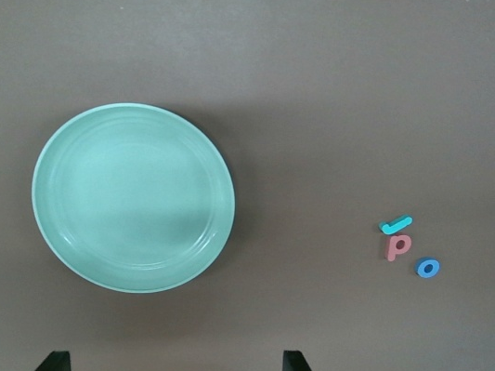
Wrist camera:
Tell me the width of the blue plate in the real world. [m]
~0.196 metres
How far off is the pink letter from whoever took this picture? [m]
~0.404 metres
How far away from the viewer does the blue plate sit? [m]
~0.374 metres
